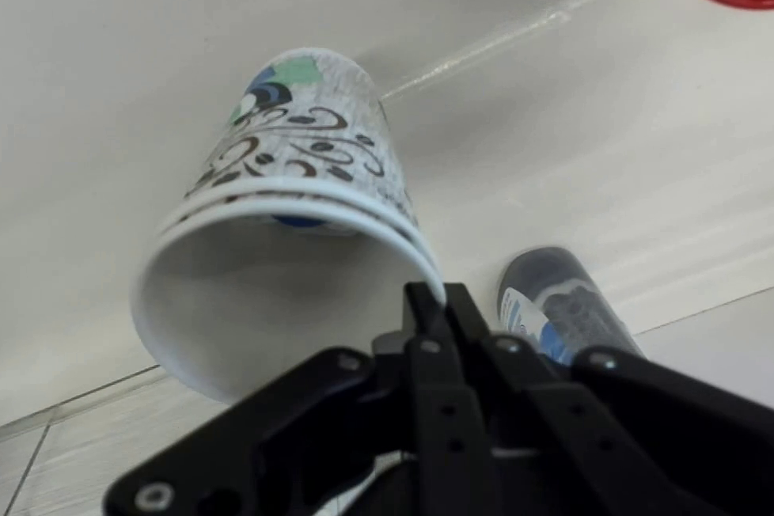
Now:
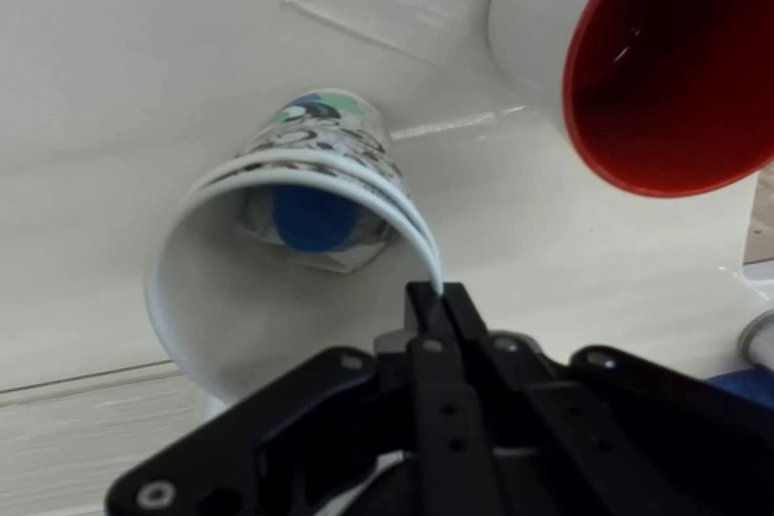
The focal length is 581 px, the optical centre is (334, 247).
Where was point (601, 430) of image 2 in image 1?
on the gripper
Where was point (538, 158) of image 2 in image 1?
[626, 16]
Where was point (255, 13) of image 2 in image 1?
out of view
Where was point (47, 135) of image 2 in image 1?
[110, 118]
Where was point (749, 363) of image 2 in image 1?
out of view
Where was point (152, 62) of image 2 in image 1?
[192, 16]
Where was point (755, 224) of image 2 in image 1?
out of view
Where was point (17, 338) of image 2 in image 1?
[132, 322]
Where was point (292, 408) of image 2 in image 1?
on the gripper
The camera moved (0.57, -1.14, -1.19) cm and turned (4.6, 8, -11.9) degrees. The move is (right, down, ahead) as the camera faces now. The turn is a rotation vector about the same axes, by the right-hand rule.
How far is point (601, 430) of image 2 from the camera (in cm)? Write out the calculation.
In image 1: it moves with the camera, so can't triangulate
Depth ≈ 9.3 cm
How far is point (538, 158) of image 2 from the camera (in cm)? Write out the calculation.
In image 1: (626, 16)
Lens distortion: small
Without the rotation = (626, 16) rotated by (-4.6, -8, 11.9) degrees = (558, 131)
Disparity in y = 131 - 158 = -27 px
Pixels from centre = 131 - 247 = -116 px
Depth = (focal length · move down - pixels from centre · move ahead) / disparity = (581 · (-1.14) - (-116) · (-1.19)) / (-27) = (-662.34 - 138.04) / (-27) = -800.38 / (-27) = 29.6 cm
